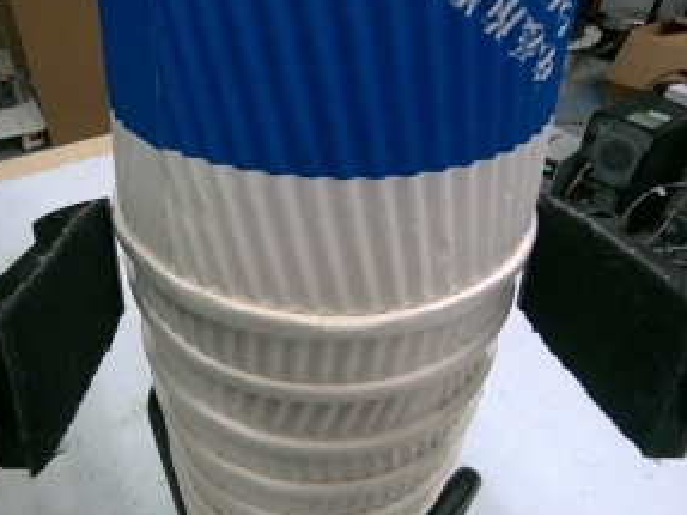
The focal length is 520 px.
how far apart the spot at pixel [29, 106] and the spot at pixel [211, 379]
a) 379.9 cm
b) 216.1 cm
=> b
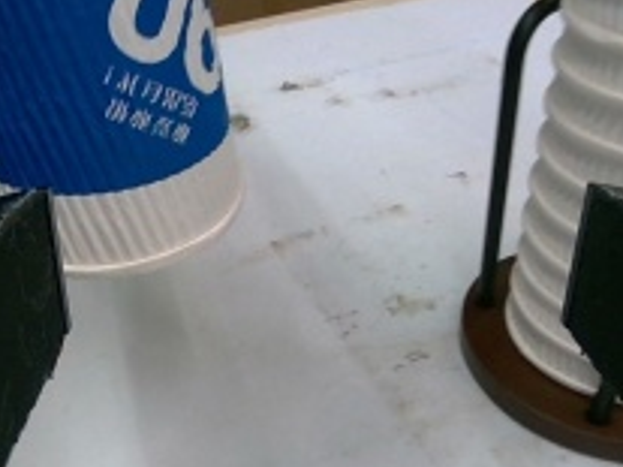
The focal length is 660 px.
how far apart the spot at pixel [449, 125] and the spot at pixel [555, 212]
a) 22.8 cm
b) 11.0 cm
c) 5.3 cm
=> a
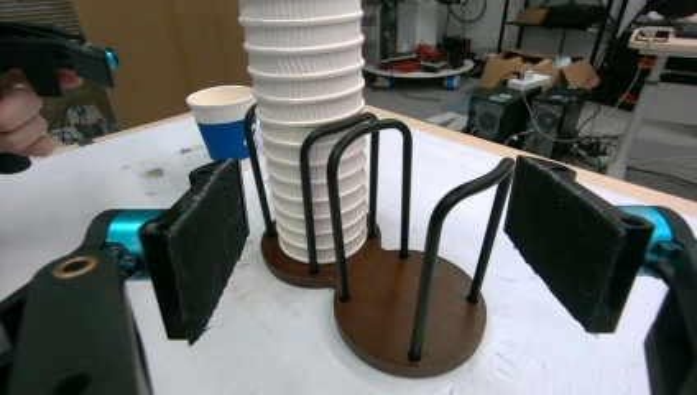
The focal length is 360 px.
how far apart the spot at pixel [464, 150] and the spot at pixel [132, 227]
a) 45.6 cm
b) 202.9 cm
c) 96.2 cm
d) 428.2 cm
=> a
